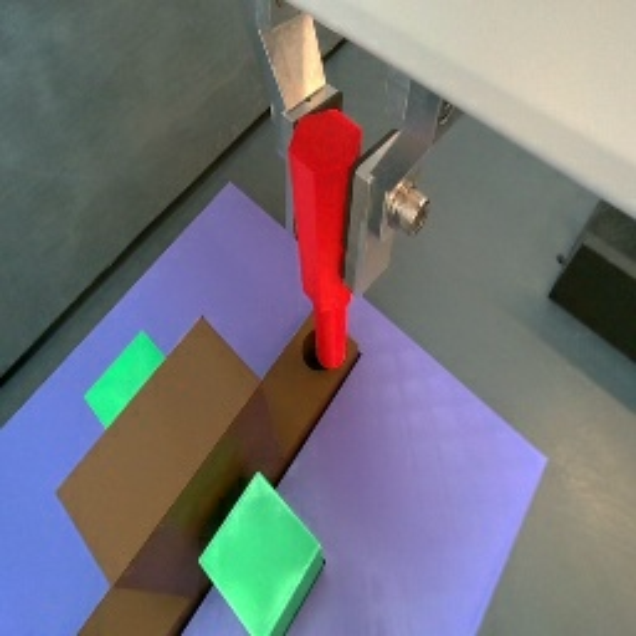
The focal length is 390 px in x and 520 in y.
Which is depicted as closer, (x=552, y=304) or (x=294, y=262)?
(x=294, y=262)

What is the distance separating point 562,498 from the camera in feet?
0.770

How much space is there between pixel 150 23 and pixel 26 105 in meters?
0.104

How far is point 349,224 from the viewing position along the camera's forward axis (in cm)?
12.9

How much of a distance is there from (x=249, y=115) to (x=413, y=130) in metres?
0.294

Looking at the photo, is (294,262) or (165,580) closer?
(165,580)

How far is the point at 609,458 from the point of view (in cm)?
24.3

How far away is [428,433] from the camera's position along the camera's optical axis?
0.199 m

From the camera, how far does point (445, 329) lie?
282mm

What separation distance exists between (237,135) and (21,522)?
0.274 meters

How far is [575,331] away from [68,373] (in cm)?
33.4

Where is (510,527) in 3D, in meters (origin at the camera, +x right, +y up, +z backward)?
(0.094, -0.073, -0.180)

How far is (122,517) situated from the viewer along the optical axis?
0.112m

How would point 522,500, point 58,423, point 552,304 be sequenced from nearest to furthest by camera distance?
point 522,500 < point 58,423 < point 552,304

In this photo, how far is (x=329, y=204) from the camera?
122mm

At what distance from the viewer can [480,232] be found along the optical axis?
315 mm

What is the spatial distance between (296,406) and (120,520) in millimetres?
99

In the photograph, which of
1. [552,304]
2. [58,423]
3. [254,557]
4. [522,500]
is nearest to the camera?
[254,557]

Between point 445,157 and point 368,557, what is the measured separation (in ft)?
0.895

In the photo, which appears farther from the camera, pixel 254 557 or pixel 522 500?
pixel 522 500

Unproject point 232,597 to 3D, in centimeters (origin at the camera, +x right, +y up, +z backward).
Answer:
(-2.6, -6.8, -12.6)

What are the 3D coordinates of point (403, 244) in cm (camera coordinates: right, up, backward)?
(7.5, 4.6, -31.2)

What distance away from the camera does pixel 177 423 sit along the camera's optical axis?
0.400 feet
